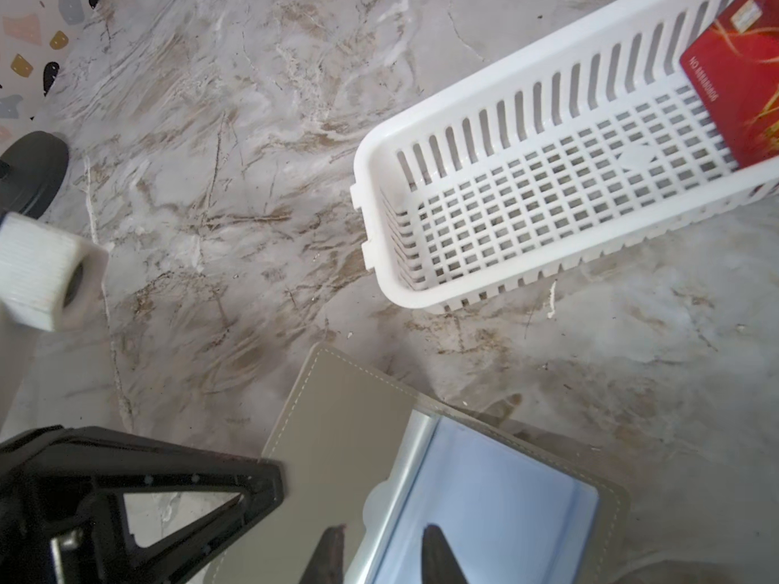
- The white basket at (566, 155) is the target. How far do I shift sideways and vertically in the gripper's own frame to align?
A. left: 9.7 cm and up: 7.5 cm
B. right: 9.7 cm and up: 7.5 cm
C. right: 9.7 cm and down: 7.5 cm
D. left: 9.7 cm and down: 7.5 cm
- B. right: 9.7 cm and up: 7.5 cm
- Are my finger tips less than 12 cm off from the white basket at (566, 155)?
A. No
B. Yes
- A. No
